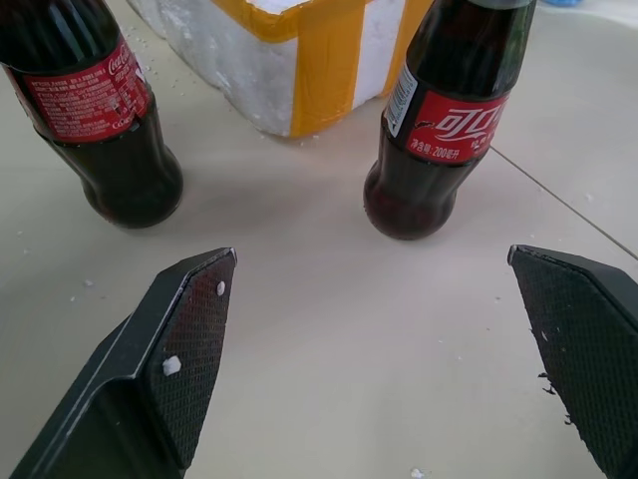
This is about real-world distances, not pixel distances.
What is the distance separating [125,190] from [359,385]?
165 mm

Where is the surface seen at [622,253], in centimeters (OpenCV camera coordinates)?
(20.9, 1.0, 26.3)

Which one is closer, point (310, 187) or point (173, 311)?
point (173, 311)

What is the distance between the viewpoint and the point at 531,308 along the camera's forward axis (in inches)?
3.63

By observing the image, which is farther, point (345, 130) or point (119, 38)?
point (345, 130)

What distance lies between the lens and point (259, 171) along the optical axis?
0.890 feet

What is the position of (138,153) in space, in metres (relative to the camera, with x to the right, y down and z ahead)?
(-0.089, -0.043, 0.198)

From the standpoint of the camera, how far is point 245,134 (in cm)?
28.7

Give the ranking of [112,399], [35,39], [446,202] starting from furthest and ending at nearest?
[446,202] → [35,39] → [112,399]

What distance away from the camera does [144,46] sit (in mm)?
330

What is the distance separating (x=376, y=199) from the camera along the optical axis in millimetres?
243

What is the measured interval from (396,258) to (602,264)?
169mm

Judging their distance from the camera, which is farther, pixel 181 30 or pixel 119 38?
pixel 181 30

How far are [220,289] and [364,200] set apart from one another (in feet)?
0.598

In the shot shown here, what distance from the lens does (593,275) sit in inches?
2.89

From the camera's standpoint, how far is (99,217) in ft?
0.796

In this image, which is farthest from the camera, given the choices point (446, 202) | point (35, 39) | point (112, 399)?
point (446, 202)

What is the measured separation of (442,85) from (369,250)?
11.2 cm

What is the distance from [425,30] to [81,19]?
136mm

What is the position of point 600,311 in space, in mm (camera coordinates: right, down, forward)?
(51, 13, 69)

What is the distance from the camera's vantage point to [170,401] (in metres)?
0.064

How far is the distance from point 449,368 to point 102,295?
195mm

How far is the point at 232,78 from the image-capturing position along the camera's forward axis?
9.90 inches
